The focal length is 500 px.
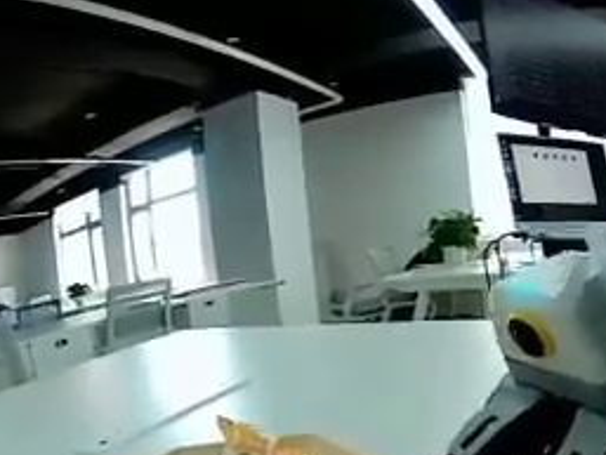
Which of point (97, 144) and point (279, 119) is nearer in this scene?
point (279, 119)

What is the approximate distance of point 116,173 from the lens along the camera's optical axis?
5990 mm

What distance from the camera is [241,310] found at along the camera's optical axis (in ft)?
11.879

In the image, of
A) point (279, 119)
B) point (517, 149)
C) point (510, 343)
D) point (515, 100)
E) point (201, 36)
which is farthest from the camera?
point (279, 119)

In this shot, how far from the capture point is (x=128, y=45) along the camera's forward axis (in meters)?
3.454

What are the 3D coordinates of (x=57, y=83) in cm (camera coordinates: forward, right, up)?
(368.4, -203.9, 131.1)

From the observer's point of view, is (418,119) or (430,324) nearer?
(430,324)

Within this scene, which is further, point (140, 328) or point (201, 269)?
point (201, 269)

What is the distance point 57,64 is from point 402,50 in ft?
9.219

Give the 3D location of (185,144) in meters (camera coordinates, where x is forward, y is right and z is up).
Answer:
(5.517, -1.337, 0.978)

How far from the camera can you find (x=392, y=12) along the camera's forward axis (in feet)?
11.691

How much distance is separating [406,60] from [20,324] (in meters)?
3.922

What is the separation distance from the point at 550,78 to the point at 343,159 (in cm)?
393.3

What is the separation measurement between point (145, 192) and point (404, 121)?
3103mm

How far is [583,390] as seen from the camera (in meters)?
0.198

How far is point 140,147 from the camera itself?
5618 mm

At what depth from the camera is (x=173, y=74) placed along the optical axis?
3968 millimetres

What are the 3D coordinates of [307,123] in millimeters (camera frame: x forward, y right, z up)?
(5129, 22, 1088)

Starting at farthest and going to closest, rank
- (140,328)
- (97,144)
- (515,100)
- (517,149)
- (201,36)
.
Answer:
(97,144) > (201,36) > (140,328) > (517,149) > (515,100)

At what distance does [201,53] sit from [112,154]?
7.420 ft

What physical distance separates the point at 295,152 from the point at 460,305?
256.3cm

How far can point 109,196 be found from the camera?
19.715ft

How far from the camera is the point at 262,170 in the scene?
4271 mm
